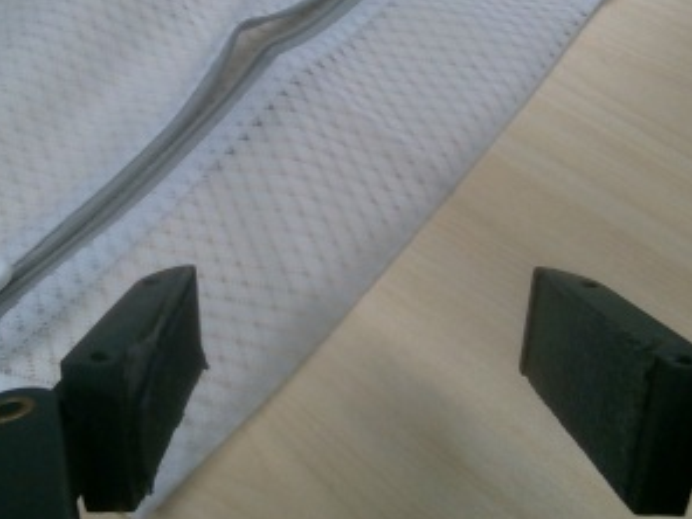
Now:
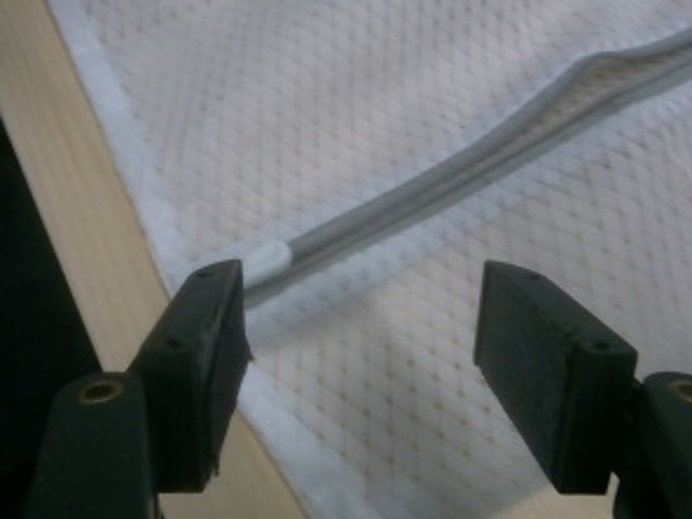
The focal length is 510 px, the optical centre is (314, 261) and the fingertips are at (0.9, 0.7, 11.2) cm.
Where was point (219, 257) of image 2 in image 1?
out of view
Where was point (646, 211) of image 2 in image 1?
[309, 132]
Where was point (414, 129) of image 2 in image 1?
[118, 129]
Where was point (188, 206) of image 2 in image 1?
out of view
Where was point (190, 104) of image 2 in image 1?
out of view
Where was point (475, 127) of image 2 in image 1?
[169, 111]
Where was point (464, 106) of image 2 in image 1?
[159, 97]
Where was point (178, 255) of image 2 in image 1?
out of view
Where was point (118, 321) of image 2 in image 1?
out of view
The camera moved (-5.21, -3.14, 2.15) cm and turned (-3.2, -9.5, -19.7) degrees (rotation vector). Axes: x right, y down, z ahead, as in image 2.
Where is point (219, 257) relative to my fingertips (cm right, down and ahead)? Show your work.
In image 1: out of view, so can't triangulate
Depth by eye ~ 15.1 cm
Right of the camera = (x - centre x) * depth / focal length = (219 - 314) * 15.1 / 510 = -2.8 cm
Down from the camera = (y - centre y) * depth / focal length = (257 - 261) * 15.1 / 510 = -0.1 cm
Offset = (right, down, depth) - fingertips = (-2.8, -0.1, 15.1) - (0.9, 0.7, 11.2) = (-3.7, -0.8, 3.9) cm
Would the fingertips close on that exact spot? no
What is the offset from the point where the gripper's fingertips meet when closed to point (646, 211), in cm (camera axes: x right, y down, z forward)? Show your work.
In image 1: (309, 132)
Lens distortion: small
Corrected for the turn = (309, 132) rotated by (3.2, 9.5, 19.7) degrees = (444, 120)
Parallax in x = 444 - 646 = -202 px
Pixels from centre = 444 - 314 = 130 px
Depth = (focal length * move right - pixels from centre * move ahead) / parallax = (510 * (-5.21) - 130 * 2.15) / (-202) = (-2657.1 - 279.5) / (-202) = -2936.6 / (-202) = 14.5 cm
Right of the camera = (x - centre x) * depth / focal length = (646 - 314) * 14.5 / 510 = 9.4 cm
Down from the camera = (y - centre y) * depth / focal length = (211 - 261) * 14.5 / 510 = -1.4 cm
Offset = (right, down, depth) - fingertips = (9.4, -1.4, 14.5) - (0.9, 0.7, 11.2) = (8.5, -2.1, 3.3) cm
Would the fingertips close on that exact spot? no
